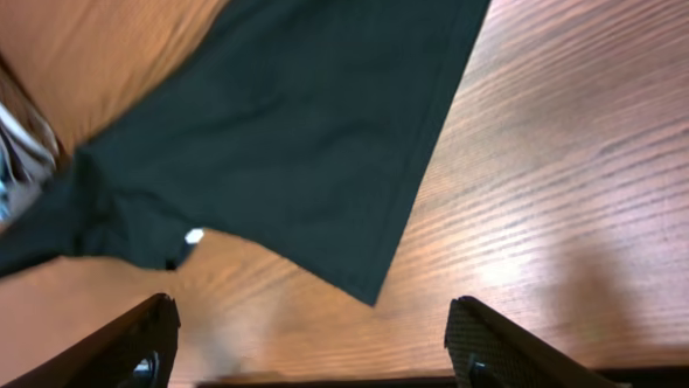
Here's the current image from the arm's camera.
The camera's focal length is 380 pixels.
- Is the black garment located at [272, 147] left or right of the gripper, and by how much (mm)? Number only. Count right as positive.
= -45
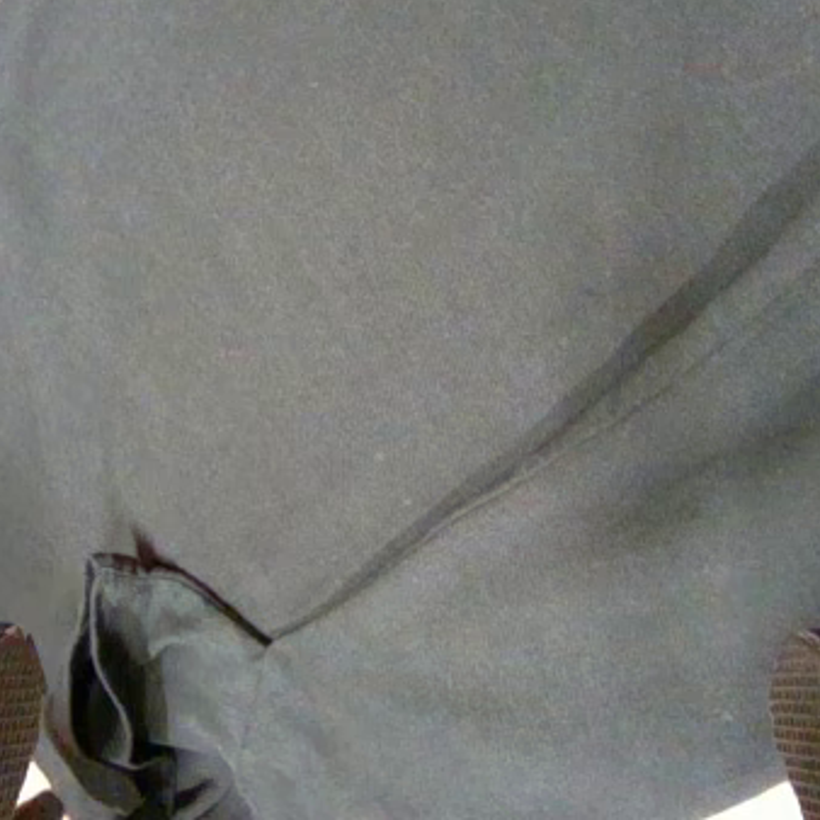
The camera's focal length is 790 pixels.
- Is the black cloth located at [554, 299] left or right of the gripper, and by how much (mm)? Number only. Use signs: + is right.
= 39
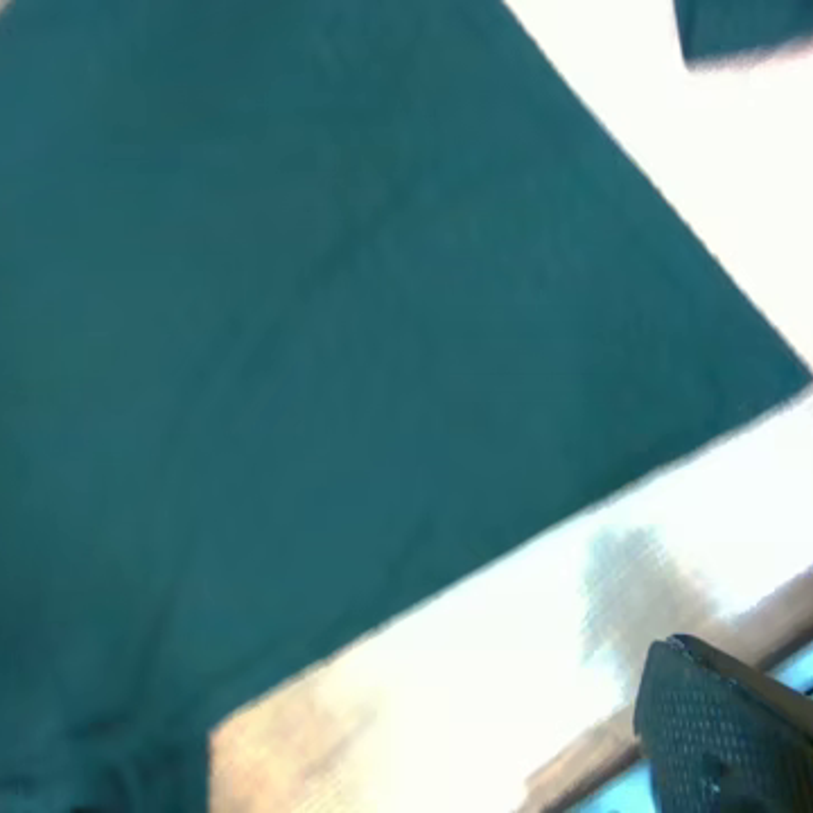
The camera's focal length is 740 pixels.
- Is the dark fabric located at [251, 312] left or right of the gripper, and by how much (mm)? Number only. Count right as positive.
= -30
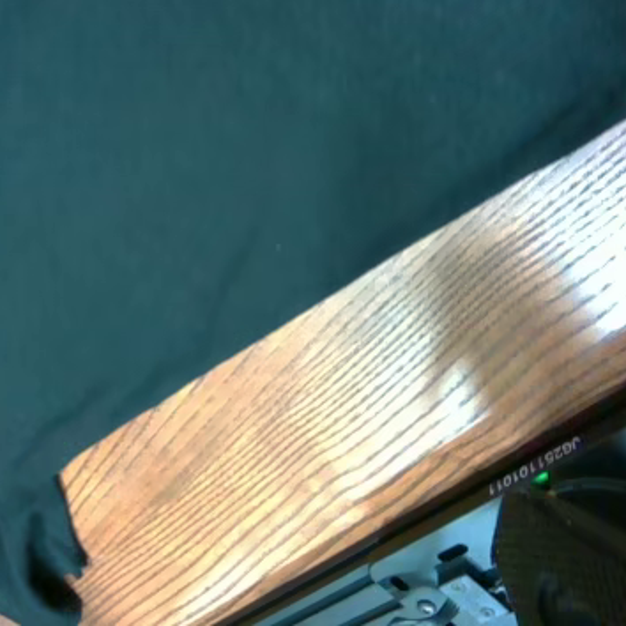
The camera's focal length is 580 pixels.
- Is the black fabric located at [23, 190] left or right of the gripper, and by how much (mm)? Number only. Count right as positive.
= -102
